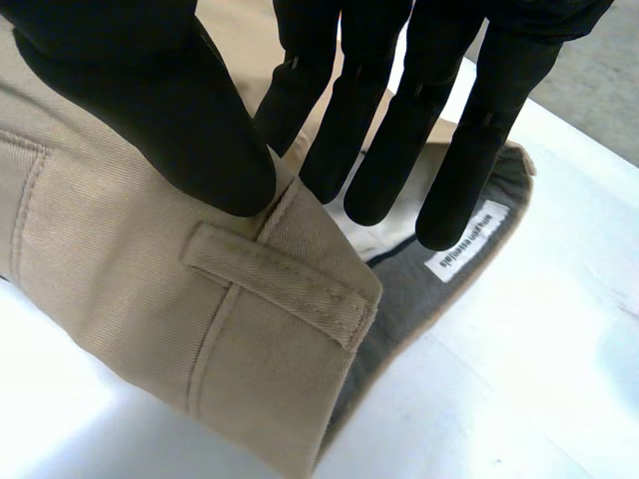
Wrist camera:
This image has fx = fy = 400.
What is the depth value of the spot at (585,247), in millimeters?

329mm

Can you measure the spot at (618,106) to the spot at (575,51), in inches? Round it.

4in

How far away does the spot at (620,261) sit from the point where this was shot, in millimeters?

334mm

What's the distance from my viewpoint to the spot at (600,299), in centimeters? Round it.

29cm

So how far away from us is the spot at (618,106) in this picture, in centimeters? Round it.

55cm

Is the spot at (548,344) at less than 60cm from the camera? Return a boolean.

true

